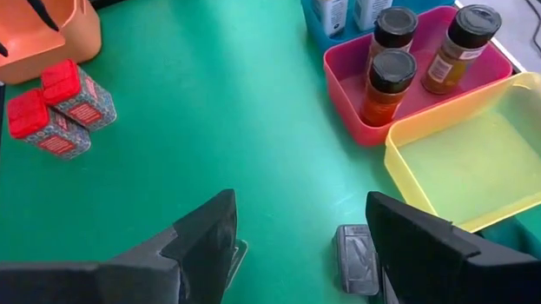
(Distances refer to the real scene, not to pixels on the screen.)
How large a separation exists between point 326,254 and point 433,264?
26.9 cm

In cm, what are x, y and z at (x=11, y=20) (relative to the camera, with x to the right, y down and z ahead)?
(-47.0, -23.9, 52.3)

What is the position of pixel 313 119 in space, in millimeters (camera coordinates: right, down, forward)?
(61, -46, 395)

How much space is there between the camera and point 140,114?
0.444 metres

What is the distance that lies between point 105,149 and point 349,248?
14.77 inches

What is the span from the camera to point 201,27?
50.4 cm

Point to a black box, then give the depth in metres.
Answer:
(353, 255), 0.240 metres

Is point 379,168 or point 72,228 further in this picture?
point 72,228

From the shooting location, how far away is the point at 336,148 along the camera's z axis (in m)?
0.373

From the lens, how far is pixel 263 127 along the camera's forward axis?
1.318 feet

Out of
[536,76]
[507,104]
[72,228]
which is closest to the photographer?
[536,76]

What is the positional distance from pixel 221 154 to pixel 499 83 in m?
0.342

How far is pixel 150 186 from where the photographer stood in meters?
0.389

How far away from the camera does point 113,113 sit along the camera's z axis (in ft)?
1.462

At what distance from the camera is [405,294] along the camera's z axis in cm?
8.1

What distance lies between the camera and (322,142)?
37.9 centimetres

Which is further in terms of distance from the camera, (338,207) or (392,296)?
(338,207)

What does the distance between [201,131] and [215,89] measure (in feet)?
0.243
